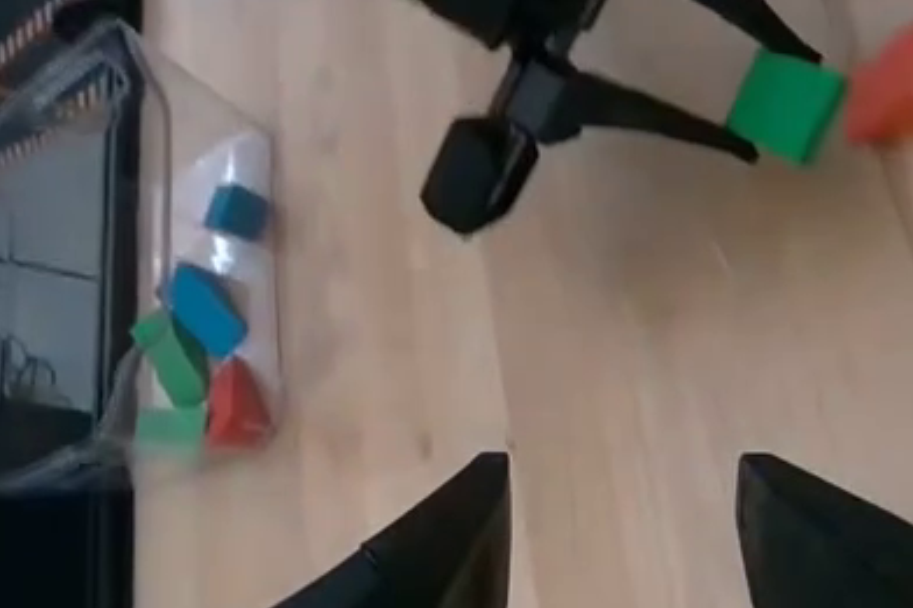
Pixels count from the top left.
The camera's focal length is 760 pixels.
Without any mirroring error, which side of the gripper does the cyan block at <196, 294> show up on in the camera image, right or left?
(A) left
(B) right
A
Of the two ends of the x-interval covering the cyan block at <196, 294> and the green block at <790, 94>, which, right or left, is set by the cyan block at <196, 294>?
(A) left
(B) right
A
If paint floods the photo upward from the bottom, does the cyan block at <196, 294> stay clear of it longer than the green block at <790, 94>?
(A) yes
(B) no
B
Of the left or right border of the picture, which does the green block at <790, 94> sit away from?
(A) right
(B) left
B
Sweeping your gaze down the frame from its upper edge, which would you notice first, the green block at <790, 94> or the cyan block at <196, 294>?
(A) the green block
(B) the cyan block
A
